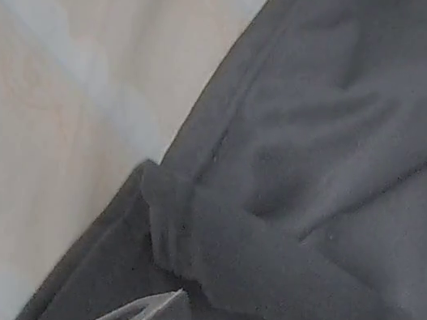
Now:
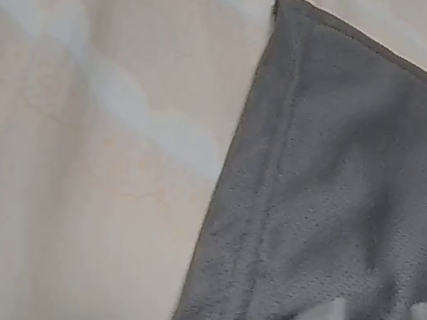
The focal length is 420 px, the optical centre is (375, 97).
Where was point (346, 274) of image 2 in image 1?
[326, 93]
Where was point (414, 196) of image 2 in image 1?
[394, 62]
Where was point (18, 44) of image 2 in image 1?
out of view
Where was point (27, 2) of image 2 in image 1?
out of view
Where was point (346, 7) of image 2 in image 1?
out of view
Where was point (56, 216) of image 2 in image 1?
[153, 15]
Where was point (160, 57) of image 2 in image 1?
out of view
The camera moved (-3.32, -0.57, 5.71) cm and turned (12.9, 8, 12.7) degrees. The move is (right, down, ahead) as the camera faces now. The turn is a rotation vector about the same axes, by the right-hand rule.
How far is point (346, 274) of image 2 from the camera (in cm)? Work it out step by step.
In image 1: (326, 93)
Lens distortion: too large to triangulate
Depth ≈ 11.8 cm
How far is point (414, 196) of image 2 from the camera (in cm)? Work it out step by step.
In image 1: (394, 62)
Lens distortion: small
Corrected for the turn = (394, 62) rotated by (-12.9, -8, -12.7) degrees = (338, 160)
Shift in x = 338 − 414 = -76 px
Pixels from centre = 338 − 375 = -37 px
Depth = (focal length × move right − pixels from centre × move ahead) / shift = (420 × (-3.32) − (-37) × 5.71) / (-76) = (-1394.4 − (-211.27)) / (-76) = -1183.13 / (-76) = 15.6 cm
